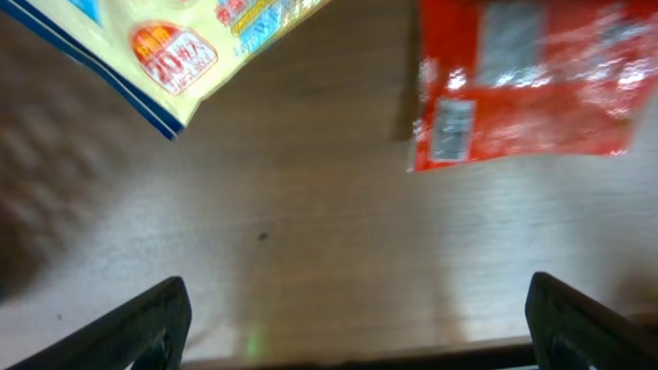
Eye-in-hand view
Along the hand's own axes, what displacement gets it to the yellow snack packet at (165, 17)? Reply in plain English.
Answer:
To land the fingertips on the yellow snack packet at (165, 17), translate the gripper 9.2 cm to the left, 5.5 cm up and 11.9 cm forward.
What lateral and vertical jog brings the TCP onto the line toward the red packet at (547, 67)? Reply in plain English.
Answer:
You point straight at the red packet at (547, 67) after moving 10.3 cm to the right and 2.8 cm up.
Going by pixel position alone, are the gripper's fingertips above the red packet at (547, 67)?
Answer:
No.
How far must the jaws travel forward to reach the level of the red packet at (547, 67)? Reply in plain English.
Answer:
The forward distance from the fingertips along the tool axis to the red packet at (547, 67) is 13.8 cm.
